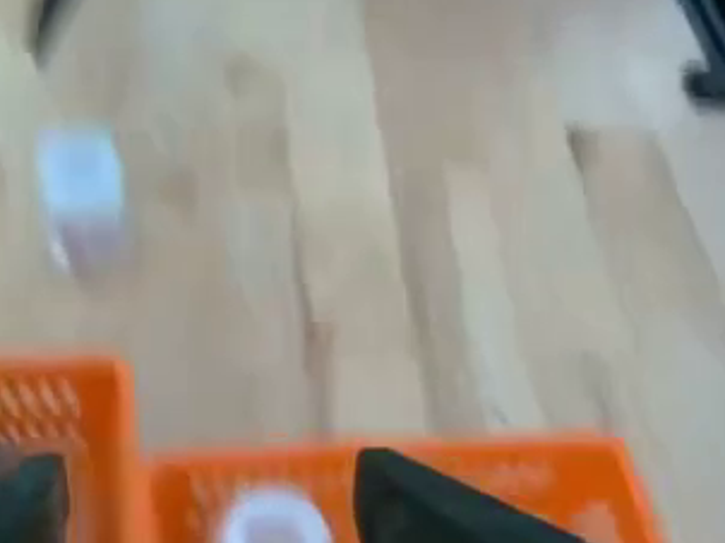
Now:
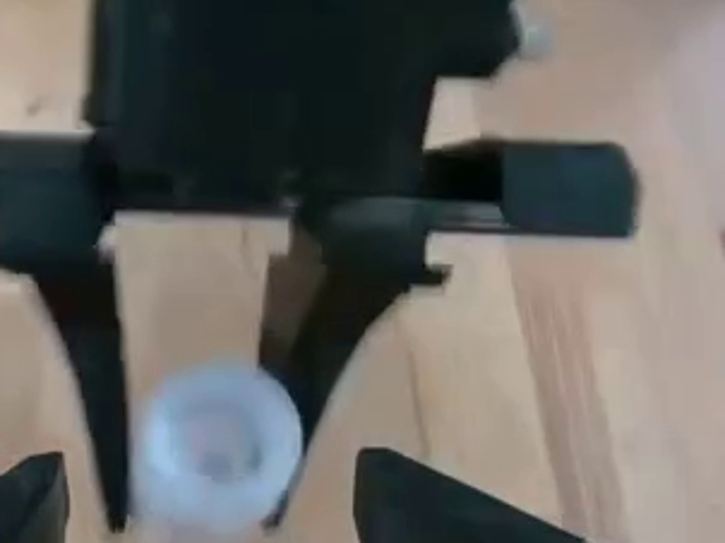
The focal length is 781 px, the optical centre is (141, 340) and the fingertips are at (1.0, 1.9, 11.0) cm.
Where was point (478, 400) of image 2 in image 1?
[348, 241]
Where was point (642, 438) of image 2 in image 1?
[485, 275]
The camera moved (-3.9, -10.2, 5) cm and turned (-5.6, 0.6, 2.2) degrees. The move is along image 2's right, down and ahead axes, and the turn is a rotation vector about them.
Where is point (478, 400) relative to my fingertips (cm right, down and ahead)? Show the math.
Same point in image 1: (348, 241)
Lens distortion: small
With the camera's turn undone = (348, 241) rotated by (5.6, -0.6, -2.2) degrees = (337, 155)
Disparity in y = 155 − 400 = -245 px
Pixels from centre = 155 − 340 = -185 px
Depth = (focal length × move down − pixels from centre × move ahead) ÷ disparity = (781 × (-10.2) − (-185) × 5) ÷ (-245) = (-7966.2 − (-925)) ÷ (-245) = -7041.2 ÷ (-245) = 28.7 cm
Right of the camera = (x − centre x) × depth ÷ focal length = (478 − 141) × 28.7 ÷ 781 = 12.4 cm
Down from the camera = (y − centre y) × depth ÷ focal length = (400 − 340) × 28.7 ÷ 781 = 2.2 cm
From the fingertips = (right, down, depth) − fingertips = (12.4, 2.2, 28.7) − (1.0, 1.9, 11.0) = (11.4, 0.3, 17.7) cm
Is that point where the fingertips would close? no
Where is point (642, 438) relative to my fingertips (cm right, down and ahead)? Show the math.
Same point in image 1: (485, 275)
Lens distortion: small
With the camera's turn undone = (485, 275) rotated by (5.6, -0.6, -2.2) degrees = (476, 185)
Disparity in y = 185 − 438 = -253 px
Pixels from centre = 185 − 340 = -155 px
Depth = (focal length × move down − pixels from centre × move ahead) ÷ disparity = (781 × (-10.2) − (-155) × 5) ÷ (-253) = (-7966.2 − (-775)) ÷ (-253) = -7191.2 ÷ (-253) = 28.4 cm
Right of the camera ≈ 18.4 cm
Down from the camera ≈ 3.6 cm
From the fingertips = (right, down, depth) − fingertips = (18.4, 3.6, 28.4) − (1.0, 1.9, 11.0) = (17.4, 1.7, 17.4) cm
Is that point where the fingertips would close? no
